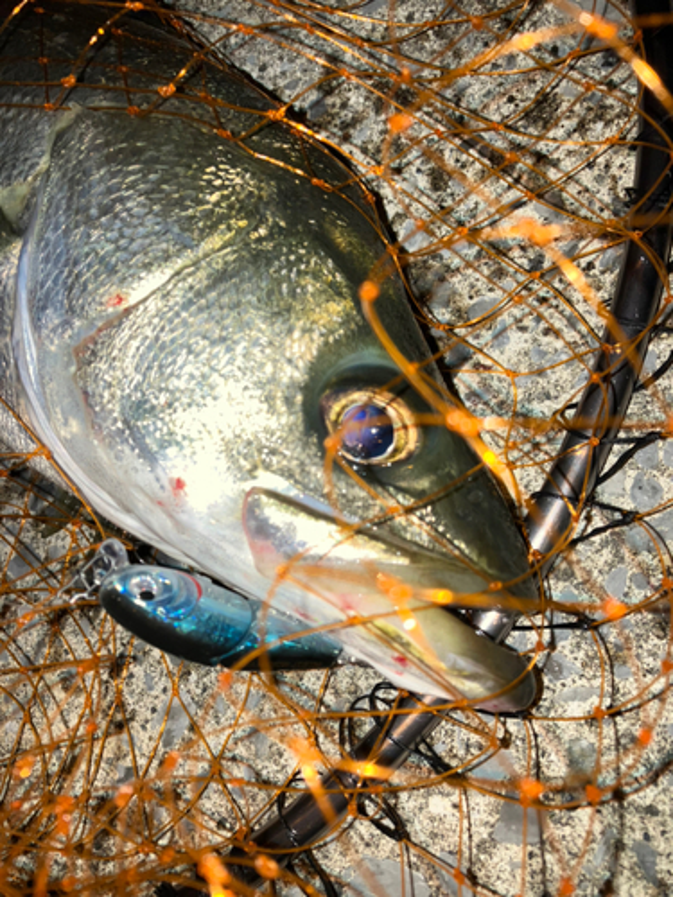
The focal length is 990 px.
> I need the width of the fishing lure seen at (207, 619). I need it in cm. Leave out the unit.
1.7
